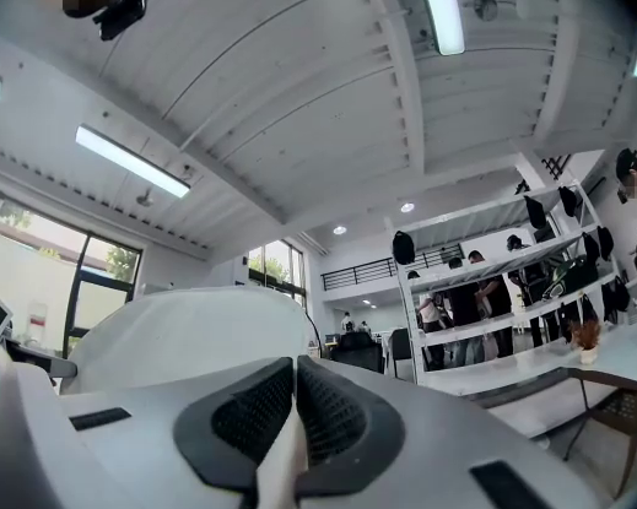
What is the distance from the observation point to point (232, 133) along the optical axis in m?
1.52

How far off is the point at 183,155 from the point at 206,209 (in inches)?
44.08

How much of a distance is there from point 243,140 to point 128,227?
7.661ft

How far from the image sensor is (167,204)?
2.12m

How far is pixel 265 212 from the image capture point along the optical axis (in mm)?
2406

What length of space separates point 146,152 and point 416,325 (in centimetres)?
298.9

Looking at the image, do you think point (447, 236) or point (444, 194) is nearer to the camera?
point (447, 236)

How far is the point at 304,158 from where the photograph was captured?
1977 millimetres

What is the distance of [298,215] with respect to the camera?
2713 mm

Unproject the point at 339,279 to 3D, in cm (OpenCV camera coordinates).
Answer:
(90.1, 104.4, 789.4)

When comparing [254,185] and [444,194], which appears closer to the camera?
[254,185]

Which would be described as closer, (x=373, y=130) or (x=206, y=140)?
(x=206, y=140)

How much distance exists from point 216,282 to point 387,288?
20.781 feet

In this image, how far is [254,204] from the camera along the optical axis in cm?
221.7

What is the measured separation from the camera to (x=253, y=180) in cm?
213.5

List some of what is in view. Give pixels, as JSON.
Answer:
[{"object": "cushion", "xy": [193, 334]}]

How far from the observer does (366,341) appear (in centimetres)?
183.3

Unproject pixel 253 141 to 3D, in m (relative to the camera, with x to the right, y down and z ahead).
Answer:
(-0.635, -1.156, 1.657)
